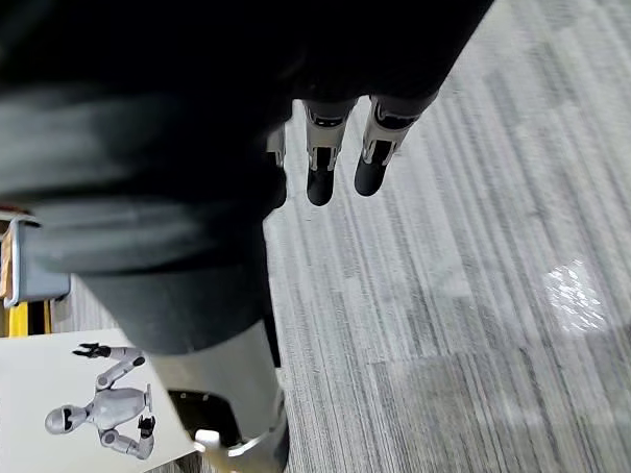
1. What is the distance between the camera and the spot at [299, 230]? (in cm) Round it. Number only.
82
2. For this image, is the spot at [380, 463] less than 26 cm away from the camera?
no
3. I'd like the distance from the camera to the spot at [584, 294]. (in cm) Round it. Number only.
45
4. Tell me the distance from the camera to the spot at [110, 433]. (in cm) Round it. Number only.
82
